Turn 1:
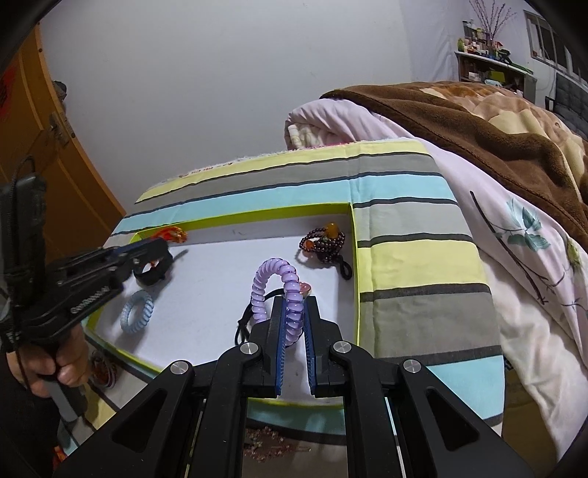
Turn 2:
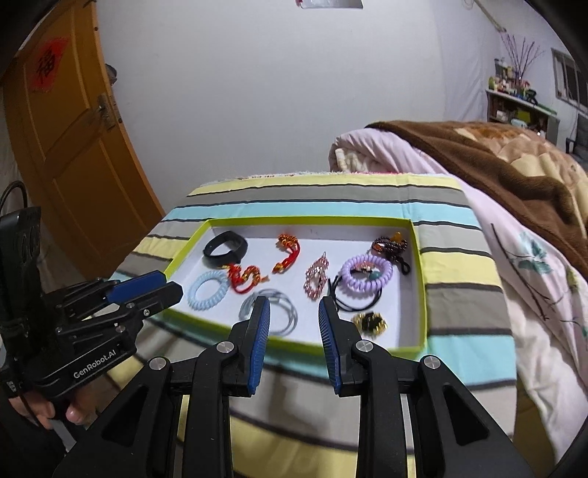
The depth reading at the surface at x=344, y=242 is 26.8 cm.
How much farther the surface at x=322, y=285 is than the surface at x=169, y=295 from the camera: 7.0 cm.
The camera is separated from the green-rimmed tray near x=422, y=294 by 16.0 cm.
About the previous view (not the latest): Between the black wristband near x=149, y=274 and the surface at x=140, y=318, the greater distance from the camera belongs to the black wristband near x=149, y=274.
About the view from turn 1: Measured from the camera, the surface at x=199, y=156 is 116.1 cm away.
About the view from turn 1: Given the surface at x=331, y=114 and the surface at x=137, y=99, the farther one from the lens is the surface at x=137, y=99.
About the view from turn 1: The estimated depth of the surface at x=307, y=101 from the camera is 112.3 cm.
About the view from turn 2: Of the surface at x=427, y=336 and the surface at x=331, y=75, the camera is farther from the surface at x=331, y=75.
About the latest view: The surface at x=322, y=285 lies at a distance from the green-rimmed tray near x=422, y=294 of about 9.9 cm.
